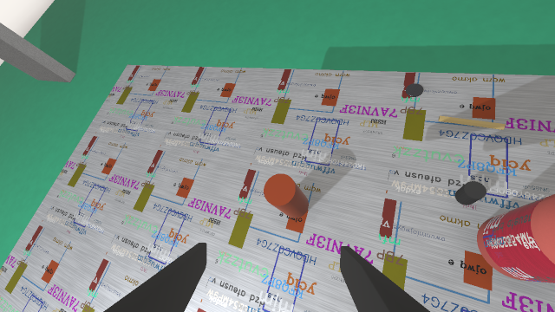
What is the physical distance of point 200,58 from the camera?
71.19 inches

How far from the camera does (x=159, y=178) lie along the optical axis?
1.354ft

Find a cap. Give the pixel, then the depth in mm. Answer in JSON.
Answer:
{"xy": [470, 192], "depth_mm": 245}

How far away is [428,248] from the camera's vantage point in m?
0.260

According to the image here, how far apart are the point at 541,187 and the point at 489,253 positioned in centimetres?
9.7

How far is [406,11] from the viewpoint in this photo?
55.25 inches

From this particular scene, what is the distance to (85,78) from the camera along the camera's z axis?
220.2cm

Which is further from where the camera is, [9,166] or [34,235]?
[9,166]

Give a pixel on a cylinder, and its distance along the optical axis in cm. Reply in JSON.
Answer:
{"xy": [285, 196], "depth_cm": 25.4}

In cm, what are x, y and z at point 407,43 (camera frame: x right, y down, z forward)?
(70.3, -60.9, 131.4)

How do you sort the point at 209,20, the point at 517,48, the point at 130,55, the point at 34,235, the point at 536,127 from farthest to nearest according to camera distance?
1. the point at 130,55
2. the point at 209,20
3. the point at 517,48
4. the point at 34,235
5. the point at 536,127

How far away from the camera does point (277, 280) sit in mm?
293

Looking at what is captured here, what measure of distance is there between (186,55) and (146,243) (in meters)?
1.836

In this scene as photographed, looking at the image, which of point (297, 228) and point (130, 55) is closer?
point (297, 228)

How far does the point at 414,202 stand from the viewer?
282mm

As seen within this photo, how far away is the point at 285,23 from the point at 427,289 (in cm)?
177.7

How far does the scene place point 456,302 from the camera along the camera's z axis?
0.236m

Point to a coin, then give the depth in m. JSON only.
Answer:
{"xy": [414, 90], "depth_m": 0.335}

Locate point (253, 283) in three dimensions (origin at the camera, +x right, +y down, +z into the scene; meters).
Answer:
(-0.029, 0.158, 0.299)

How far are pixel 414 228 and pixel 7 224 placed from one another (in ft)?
8.378
